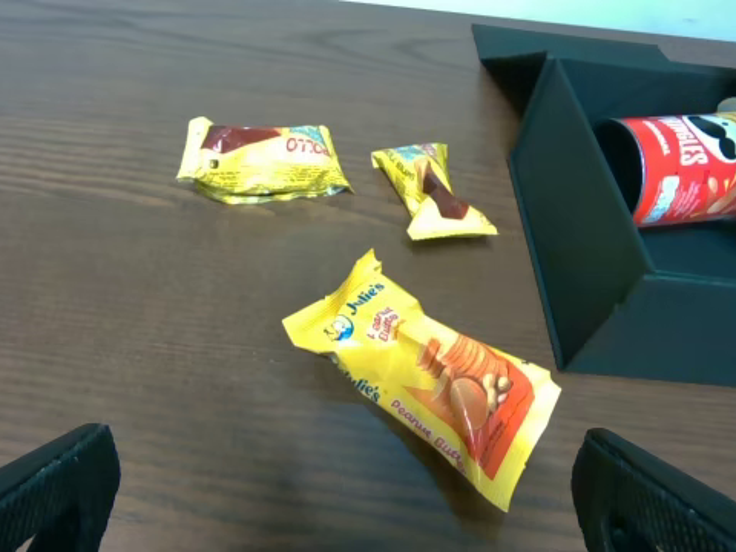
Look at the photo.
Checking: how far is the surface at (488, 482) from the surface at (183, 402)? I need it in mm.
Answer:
137
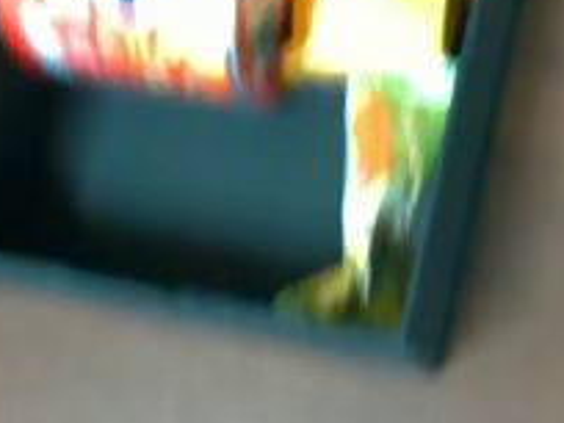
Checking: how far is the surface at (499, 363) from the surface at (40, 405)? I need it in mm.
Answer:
192
